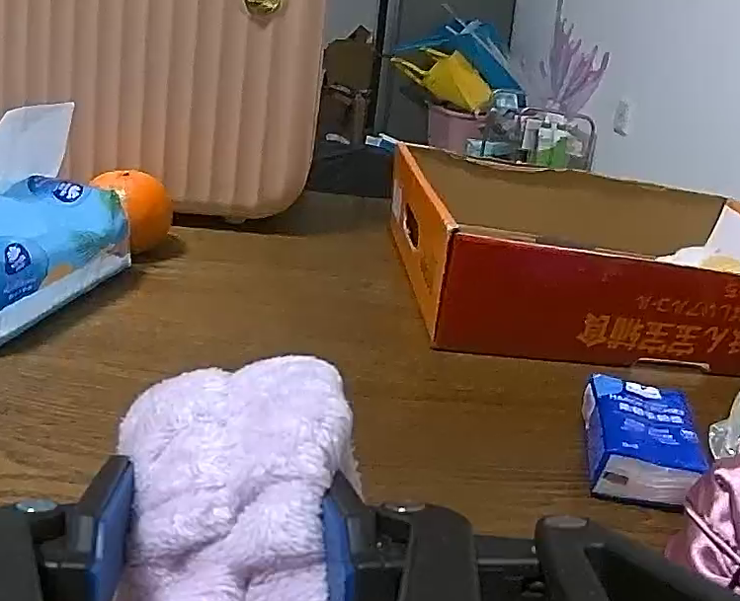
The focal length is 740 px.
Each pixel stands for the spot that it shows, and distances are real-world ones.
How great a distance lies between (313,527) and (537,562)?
42 millimetres

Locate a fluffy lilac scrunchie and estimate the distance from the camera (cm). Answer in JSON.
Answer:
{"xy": [243, 503], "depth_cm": 12.8}

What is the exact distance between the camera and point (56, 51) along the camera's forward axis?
0.471 m

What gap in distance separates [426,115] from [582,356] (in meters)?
2.693

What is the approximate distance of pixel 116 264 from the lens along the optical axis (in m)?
0.429

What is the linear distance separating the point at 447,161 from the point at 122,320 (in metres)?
0.315

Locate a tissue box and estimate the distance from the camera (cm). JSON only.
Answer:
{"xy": [1, 257], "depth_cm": 32.2}

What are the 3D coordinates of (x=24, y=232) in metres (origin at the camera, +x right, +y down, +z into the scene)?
(-0.175, -0.035, 0.346)

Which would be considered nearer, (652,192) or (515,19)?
(652,192)

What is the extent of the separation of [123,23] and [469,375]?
33.2 cm

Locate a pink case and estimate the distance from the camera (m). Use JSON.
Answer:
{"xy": [120, 59], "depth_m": 0.480}

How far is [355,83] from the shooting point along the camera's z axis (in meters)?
4.254

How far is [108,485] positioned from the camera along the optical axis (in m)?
0.121

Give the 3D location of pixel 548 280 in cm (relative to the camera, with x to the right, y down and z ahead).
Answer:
(10.0, -1.1, 40.3)

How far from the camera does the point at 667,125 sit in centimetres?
168.7

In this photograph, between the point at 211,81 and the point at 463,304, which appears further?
the point at 211,81

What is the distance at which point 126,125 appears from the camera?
0.501 meters

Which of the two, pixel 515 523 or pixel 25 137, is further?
pixel 25 137

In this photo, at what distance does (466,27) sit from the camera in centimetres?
260.4

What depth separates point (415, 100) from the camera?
9.776ft
